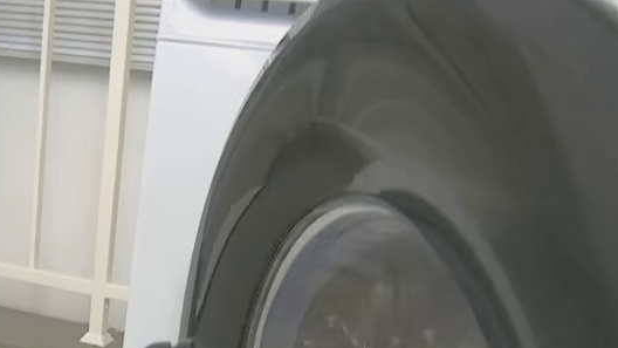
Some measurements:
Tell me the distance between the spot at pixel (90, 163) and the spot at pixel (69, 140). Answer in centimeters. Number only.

6

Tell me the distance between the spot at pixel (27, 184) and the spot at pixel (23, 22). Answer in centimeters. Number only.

32

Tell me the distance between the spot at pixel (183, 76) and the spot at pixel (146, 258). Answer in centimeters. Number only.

16

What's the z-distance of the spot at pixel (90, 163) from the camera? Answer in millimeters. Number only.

1148

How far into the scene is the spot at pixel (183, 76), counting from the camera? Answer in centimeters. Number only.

49

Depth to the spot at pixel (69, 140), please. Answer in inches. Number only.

45

